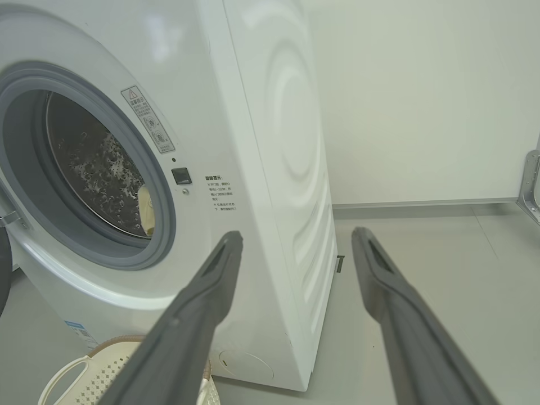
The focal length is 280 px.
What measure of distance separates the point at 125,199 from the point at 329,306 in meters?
0.533

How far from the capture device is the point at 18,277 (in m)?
1.224

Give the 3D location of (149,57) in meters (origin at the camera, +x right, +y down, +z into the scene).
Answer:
(-0.116, -0.141, 0.277)

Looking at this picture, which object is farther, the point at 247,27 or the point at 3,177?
the point at 3,177

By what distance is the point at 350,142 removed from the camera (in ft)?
2.946

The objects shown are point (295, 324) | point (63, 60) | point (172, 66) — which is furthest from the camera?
point (295, 324)

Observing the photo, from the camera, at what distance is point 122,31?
274 mm

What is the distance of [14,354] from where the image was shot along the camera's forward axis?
0.824m

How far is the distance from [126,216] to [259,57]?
1.412 feet

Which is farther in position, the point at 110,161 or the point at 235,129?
the point at 110,161

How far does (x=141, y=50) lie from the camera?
0.277 m

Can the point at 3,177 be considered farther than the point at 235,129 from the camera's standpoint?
Yes

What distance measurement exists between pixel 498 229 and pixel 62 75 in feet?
3.594

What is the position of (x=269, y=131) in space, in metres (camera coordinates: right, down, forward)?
(0.000, -0.093, 0.366)

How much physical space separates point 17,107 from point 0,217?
8.42 inches

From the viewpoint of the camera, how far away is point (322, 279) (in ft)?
2.053

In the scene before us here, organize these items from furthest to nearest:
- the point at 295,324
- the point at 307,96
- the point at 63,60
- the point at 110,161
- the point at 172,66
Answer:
the point at 110,161 > the point at 307,96 > the point at 295,324 > the point at 63,60 > the point at 172,66

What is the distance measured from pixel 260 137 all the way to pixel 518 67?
801mm

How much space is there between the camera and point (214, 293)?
84 millimetres

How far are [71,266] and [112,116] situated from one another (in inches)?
14.43

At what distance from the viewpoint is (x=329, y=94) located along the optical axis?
847mm

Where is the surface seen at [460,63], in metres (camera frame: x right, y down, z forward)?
(0.520, -0.382, 0.701)

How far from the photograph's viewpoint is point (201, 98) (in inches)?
11.01
